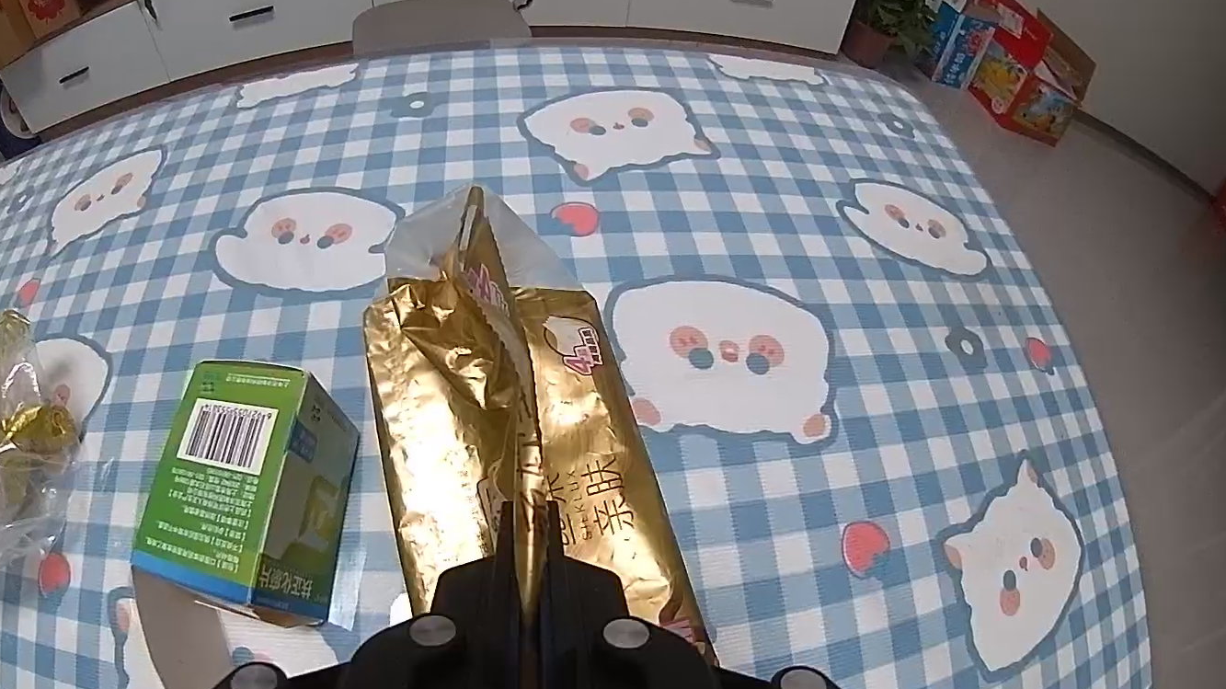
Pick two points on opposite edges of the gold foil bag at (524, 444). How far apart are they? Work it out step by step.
Actual size ≈ 6.1 cm
Edge pixels: (387, 489), (631, 410)
Size in pixels = √((631 − 387)² + (489 − 410)²) = 256 px
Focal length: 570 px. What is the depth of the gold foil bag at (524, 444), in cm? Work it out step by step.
Distance = focal length × actual size / size in pixels = 570 × 6.1 / 256 = 13.6 cm
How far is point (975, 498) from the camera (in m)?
0.194
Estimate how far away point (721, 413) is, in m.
0.214
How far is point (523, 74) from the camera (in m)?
0.328
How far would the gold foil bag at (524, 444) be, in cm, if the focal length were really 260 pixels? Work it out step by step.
Distance = focal length × actual size / size in pixels = 260 × 6.1 / 256 = 6.2 cm
